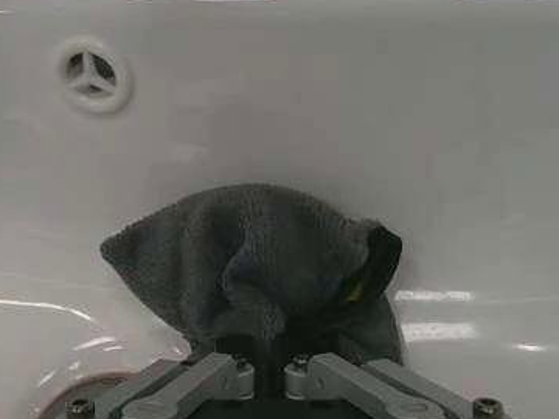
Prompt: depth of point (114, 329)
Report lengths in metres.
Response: 0.247 metres

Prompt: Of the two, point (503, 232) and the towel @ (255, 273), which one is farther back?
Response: point (503, 232)

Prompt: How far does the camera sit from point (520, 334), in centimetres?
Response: 22.7 centimetres

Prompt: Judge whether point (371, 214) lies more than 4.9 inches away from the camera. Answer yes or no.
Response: yes

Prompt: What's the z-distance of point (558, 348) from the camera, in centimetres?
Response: 22.4 centimetres

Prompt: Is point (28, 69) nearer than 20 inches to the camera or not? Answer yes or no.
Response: yes

